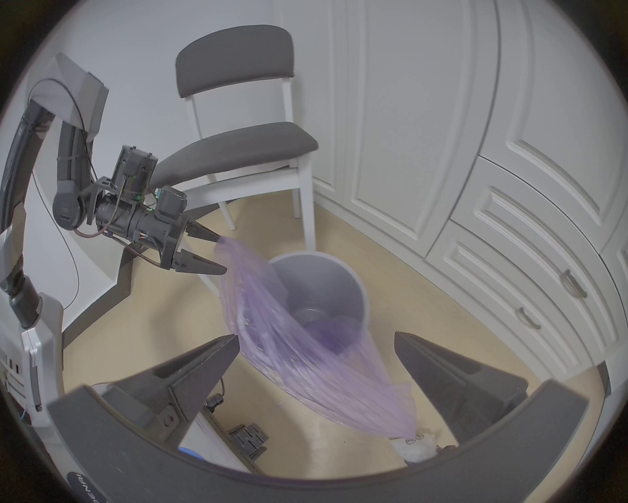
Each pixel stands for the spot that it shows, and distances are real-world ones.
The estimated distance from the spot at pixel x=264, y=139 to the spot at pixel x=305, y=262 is 261 mm.
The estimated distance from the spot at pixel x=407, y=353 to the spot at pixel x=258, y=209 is 945 mm.
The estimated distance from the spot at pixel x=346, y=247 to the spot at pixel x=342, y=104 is 523 mm.
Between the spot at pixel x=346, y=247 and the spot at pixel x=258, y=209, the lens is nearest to the spot at pixel x=346, y=247.
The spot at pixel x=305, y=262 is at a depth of 364 mm.
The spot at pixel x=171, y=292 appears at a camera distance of 557 mm.
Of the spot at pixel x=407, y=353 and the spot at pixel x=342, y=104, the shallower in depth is the spot at pixel x=407, y=353.
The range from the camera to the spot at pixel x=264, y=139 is 277 mm.
